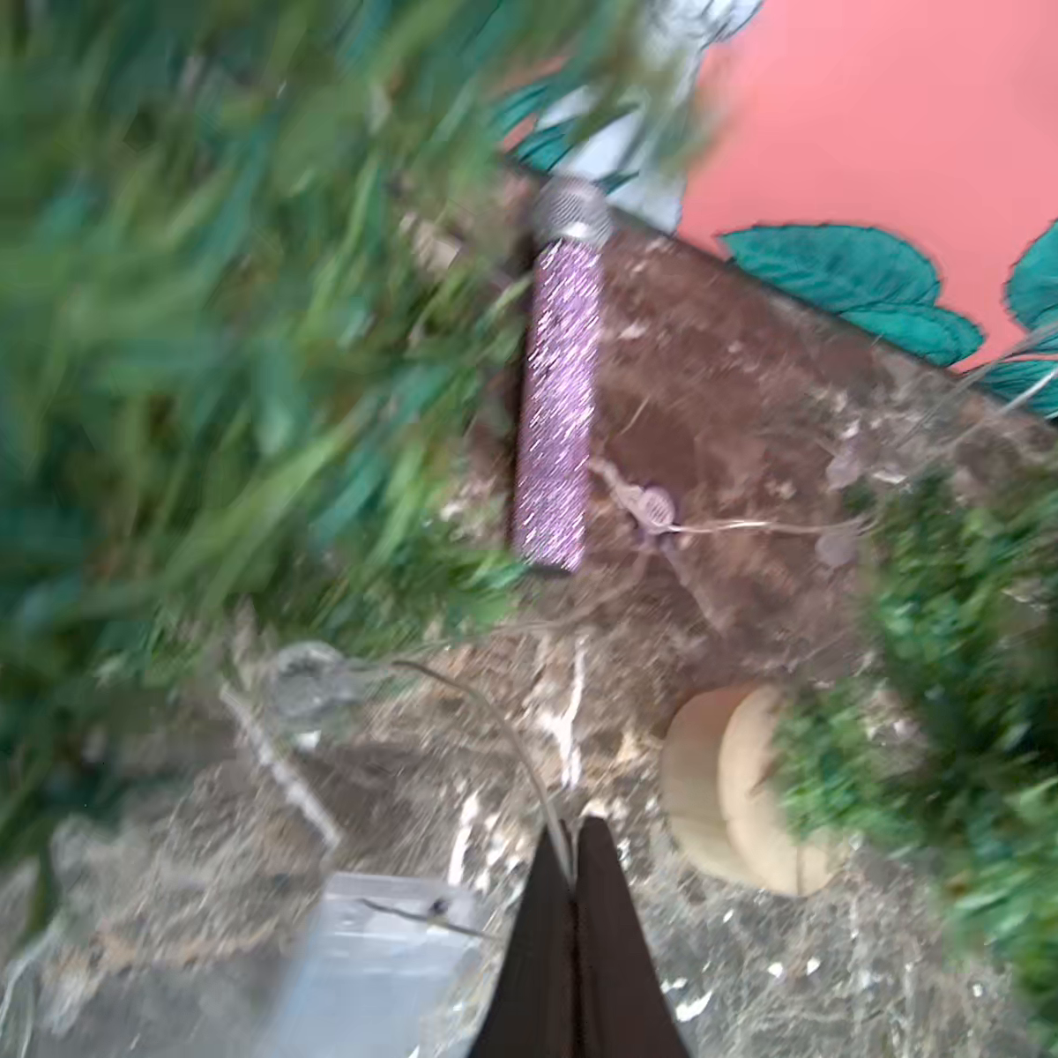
Side to side, the width of the purple glitter tube is about 0.039m.
The length of the purple glitter tube is about 0.229m.
